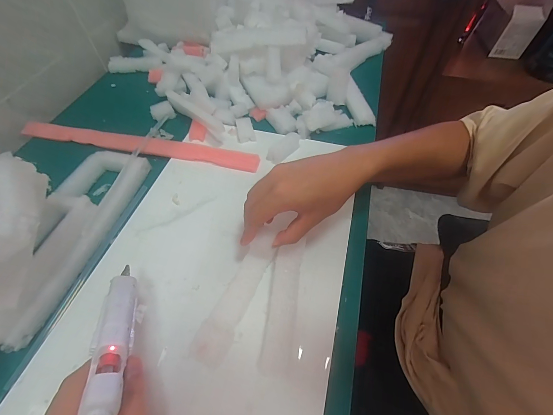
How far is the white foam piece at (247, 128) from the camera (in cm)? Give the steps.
Edge pixels: (242, 117), (247, 142)
Actual size ≈ 4.4 cm
Size in the image = √((247 − 242)² + (142 − 117)²) = 25 px
Focal length ≈ 270 px
Depth = focal length × actual size ÷ size in the image = 270 × 4.4 ÷ 25 = 47.5 cm
